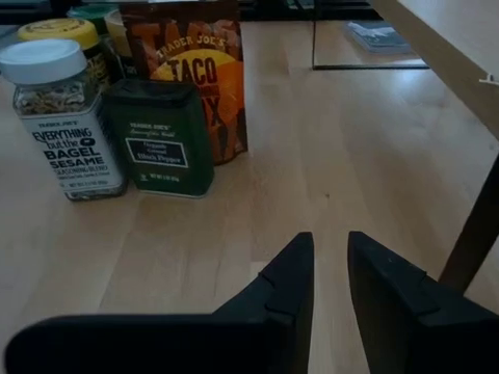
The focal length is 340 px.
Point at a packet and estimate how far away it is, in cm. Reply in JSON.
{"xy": [184, 34], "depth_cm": 24.1}
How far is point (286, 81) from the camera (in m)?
0.432
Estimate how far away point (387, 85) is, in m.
0.426
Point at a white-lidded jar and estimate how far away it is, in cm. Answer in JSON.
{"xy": [57, 103], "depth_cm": 20.8}
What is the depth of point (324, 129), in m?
0.346
